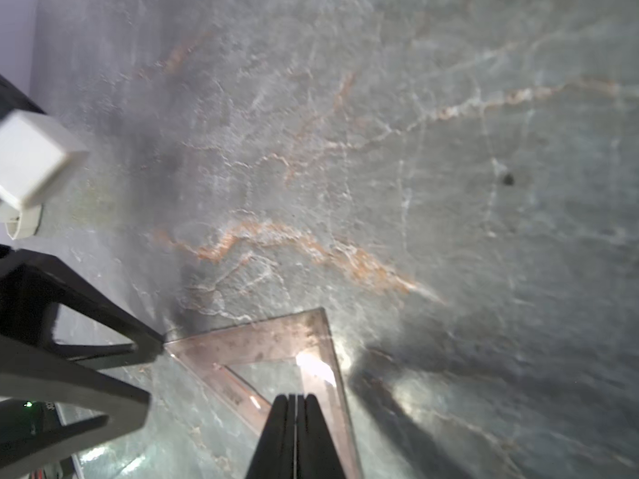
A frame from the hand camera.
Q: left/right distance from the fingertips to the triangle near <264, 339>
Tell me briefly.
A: Close to 1.3 centimetres left.
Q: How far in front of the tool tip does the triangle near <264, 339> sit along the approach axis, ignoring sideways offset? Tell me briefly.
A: About 4.0 centimetres.
